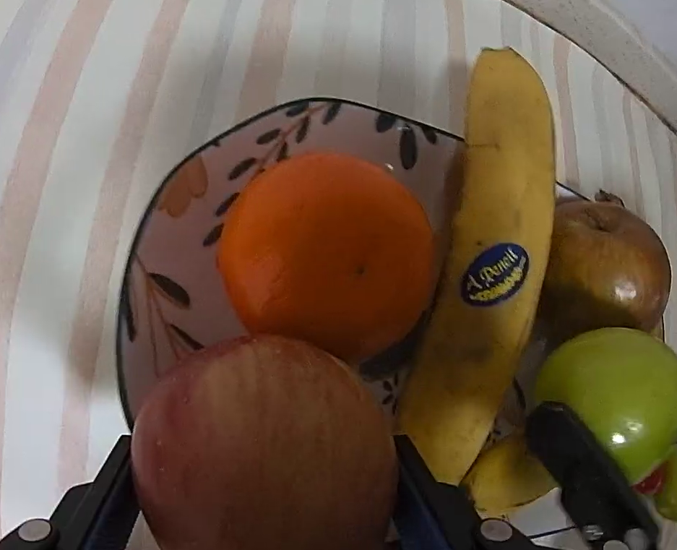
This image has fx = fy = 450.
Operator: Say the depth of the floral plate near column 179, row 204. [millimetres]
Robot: 128 millimetres.
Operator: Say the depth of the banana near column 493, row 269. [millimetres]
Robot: 142 millimetres.
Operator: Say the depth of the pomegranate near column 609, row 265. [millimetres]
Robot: 146 millimetres.
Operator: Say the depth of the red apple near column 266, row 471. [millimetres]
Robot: 76 millimetres.
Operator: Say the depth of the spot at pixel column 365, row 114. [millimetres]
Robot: 152 millimetres.
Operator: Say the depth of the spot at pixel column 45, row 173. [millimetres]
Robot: 135 millimetres.
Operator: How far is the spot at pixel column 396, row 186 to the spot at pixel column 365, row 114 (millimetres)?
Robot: 46 millimetres.
